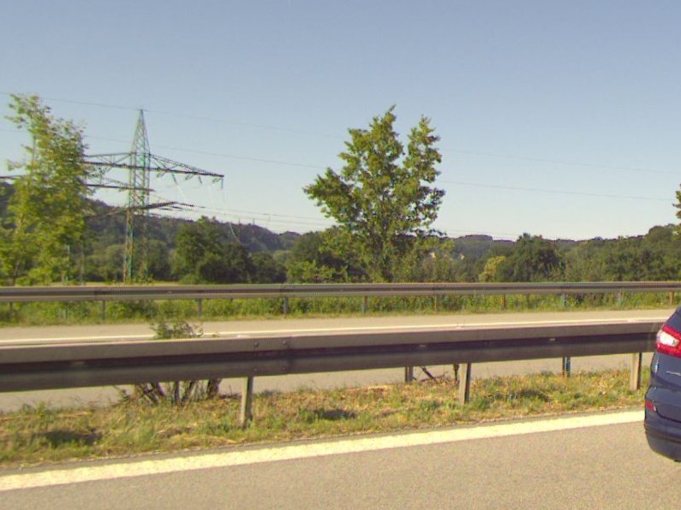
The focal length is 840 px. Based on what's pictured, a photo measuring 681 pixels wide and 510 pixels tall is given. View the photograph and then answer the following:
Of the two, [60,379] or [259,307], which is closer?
[60,379]

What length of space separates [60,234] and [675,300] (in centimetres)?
2062

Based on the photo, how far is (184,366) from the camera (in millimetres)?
6517

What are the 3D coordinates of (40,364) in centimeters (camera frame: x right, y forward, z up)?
(-200, 621, -72)

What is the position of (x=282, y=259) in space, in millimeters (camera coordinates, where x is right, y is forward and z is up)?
(-1891, 29736, -138)

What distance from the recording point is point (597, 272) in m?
28.0

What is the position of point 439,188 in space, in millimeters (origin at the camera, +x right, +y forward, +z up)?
(3433, 28996, 2192)

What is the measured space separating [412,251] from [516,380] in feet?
57.3

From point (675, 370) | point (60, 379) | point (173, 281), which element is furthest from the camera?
point (173, 281)

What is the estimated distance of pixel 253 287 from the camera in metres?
20.3

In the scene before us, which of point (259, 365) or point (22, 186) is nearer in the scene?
point (259, 365)

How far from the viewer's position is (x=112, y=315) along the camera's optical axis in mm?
18940

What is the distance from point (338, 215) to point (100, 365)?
24287 millimetres

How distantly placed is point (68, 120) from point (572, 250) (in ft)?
50.8

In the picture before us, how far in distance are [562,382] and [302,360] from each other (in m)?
2.91

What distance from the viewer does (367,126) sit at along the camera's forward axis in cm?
2876

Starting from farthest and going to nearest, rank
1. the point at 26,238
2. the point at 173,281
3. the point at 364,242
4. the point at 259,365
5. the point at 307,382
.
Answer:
the point at 364,242 → the point at 26,238 → the point at 173,281 → the point at 307,382 → the point at 259,365

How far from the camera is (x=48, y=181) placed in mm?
22976

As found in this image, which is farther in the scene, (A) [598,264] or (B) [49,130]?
(A) [598,264]

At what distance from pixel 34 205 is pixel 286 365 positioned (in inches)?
702

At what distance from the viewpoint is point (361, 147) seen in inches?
1177

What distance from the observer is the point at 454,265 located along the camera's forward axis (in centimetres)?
2493

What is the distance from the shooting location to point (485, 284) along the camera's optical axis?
22.4 metres
